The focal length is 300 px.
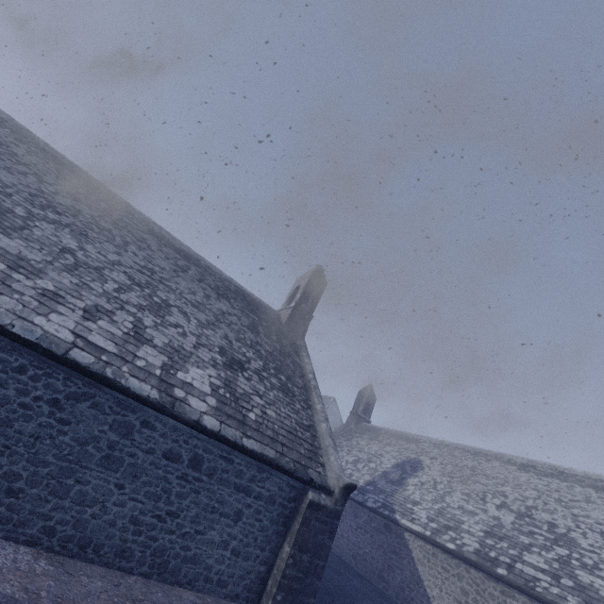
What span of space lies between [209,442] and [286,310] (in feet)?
31.2

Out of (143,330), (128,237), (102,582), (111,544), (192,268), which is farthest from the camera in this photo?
(192,268)

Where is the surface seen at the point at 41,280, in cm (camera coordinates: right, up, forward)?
(-580, 47, 673)

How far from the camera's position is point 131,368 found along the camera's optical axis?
669 cm

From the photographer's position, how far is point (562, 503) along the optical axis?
566 inches

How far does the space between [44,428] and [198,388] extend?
3.00 m

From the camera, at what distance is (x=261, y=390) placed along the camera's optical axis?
9625 mm

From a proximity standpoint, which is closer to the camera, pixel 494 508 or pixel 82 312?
pixel 82 312

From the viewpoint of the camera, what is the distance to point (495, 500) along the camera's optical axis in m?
15.3

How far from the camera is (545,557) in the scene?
1163cm

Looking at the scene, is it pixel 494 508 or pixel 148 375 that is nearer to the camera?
pixel 148 375

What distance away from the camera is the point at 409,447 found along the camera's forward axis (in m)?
22.8

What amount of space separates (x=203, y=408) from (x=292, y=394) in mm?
4042

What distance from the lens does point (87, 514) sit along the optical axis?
5699 millimetres

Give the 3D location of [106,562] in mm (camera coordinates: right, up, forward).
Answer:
(-3708, -4941, 5719)

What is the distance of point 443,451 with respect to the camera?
842 inches

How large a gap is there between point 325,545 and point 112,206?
1367cm

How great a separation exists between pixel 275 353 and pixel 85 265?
6.96 metres

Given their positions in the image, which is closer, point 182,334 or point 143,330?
point 143,330

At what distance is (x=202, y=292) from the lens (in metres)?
11.7

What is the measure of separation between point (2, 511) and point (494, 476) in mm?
21362

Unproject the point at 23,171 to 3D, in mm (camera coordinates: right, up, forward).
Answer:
(-8701, 4078, 9422)

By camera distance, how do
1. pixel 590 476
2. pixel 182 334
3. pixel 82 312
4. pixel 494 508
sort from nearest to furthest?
pixel 82 312, pixel 182 334, pixel 494 508, pixel 590 476
